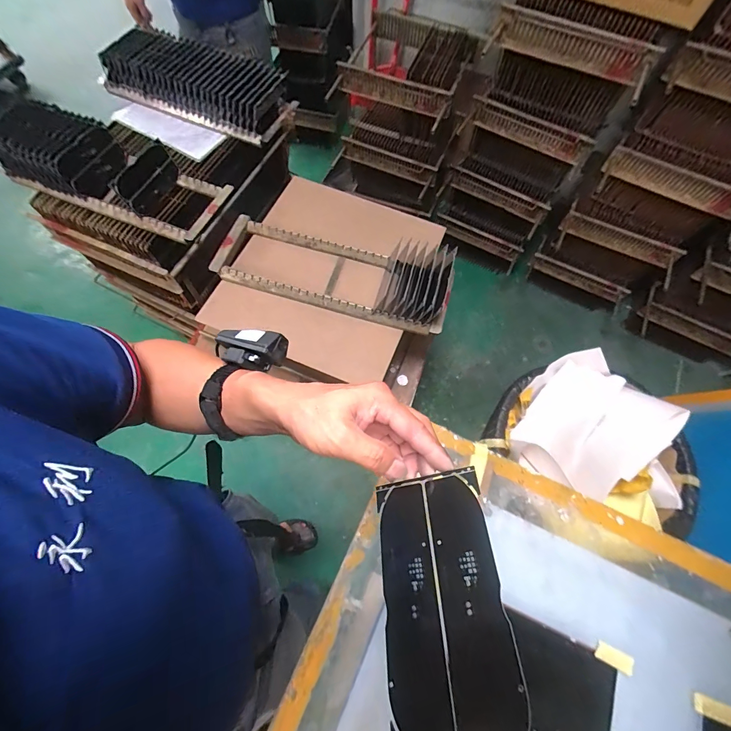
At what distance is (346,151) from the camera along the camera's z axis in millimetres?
1479

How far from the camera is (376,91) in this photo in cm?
125.8

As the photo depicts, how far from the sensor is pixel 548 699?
0.455 m

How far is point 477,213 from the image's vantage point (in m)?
1.521

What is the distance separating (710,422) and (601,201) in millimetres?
873

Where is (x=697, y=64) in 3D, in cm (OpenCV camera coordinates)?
(85.0, -77.1, 89.3)

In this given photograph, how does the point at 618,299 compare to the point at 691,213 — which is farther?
the point at 618,299

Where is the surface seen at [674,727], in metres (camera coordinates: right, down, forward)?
(0.391, 0.458, 0.442)

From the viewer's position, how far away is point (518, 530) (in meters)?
0.531

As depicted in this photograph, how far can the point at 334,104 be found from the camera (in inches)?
71.41

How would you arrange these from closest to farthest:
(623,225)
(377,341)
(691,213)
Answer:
(377,341) → (691,213) → (623,225)

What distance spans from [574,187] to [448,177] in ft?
2.032

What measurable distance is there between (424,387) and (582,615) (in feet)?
3.631

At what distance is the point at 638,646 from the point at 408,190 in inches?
63.13

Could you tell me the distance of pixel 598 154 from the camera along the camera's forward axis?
4.756 ft

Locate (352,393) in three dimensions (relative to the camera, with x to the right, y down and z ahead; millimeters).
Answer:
(-10, 22, 270)

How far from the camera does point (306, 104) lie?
1.801 metres

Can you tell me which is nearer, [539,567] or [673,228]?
[539,567]

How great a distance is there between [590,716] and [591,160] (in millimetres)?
1799

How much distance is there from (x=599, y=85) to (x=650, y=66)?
115 mm

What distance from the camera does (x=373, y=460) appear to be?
0.842 ft

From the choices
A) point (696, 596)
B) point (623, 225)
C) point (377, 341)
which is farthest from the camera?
point (623, 225)

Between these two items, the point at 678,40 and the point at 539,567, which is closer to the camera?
the point at 539,567
